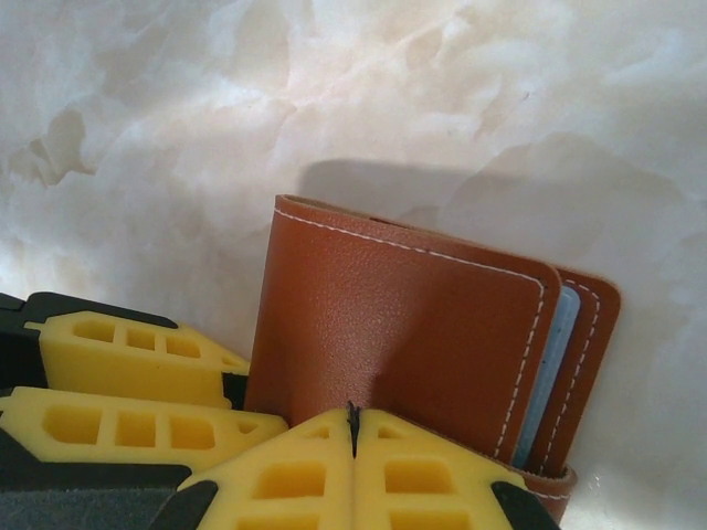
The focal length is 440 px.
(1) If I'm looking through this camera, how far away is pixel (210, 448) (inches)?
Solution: Pixel (210, 448) sits about 3.7 in away.
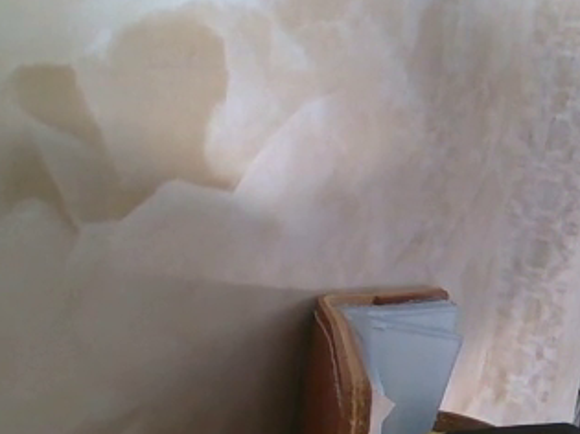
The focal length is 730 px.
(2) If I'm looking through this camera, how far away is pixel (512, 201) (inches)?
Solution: Pixel (512, 201) sits about 11.6 in away.
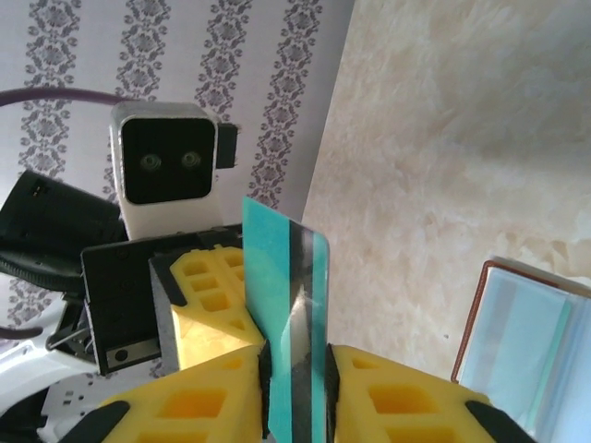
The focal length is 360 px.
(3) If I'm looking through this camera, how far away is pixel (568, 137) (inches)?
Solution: Pixel (568, 137) sits about 9.3 in away.
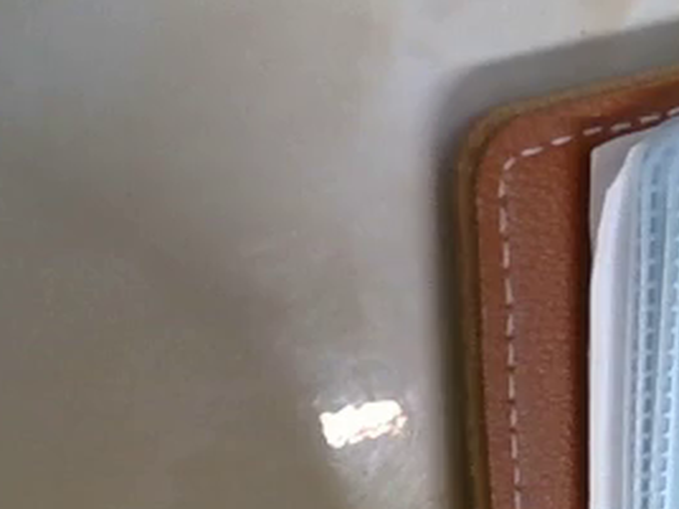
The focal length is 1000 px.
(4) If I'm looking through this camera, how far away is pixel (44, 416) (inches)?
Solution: Pixel (44, 416) sits about 2.7 in away.
